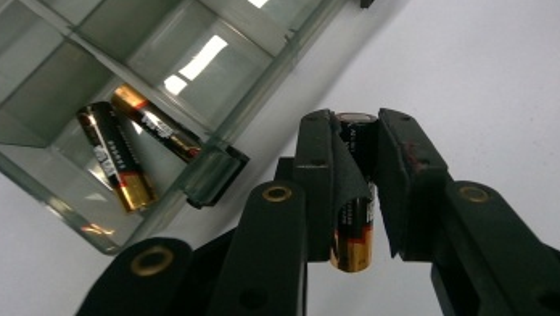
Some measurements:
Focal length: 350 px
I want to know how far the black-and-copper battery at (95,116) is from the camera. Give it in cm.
14.5cm
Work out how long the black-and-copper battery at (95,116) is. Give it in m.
0.049m
